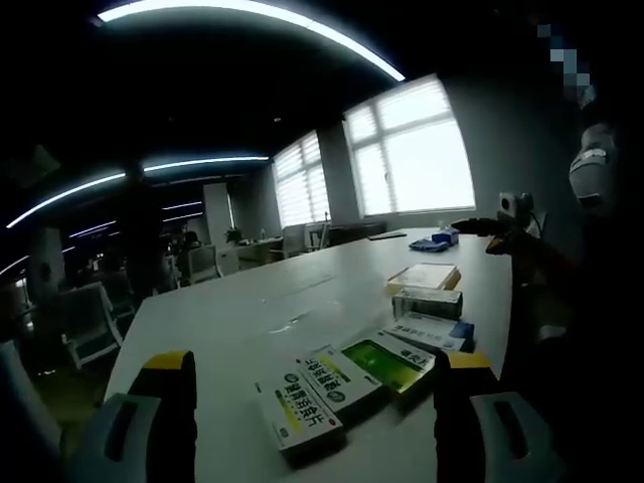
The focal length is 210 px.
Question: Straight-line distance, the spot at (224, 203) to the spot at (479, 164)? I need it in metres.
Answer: 6.15

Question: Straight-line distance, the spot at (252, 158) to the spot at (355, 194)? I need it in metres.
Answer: 2.69

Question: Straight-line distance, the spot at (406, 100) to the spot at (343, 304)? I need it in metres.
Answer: 2.91

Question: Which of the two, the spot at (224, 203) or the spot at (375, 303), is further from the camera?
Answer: spot at (224, 203)

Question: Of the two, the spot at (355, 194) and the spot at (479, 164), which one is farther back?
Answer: spot at (355, 194)

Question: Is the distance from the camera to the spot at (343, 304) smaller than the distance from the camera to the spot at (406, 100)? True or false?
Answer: true

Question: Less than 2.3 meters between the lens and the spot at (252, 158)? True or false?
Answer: false

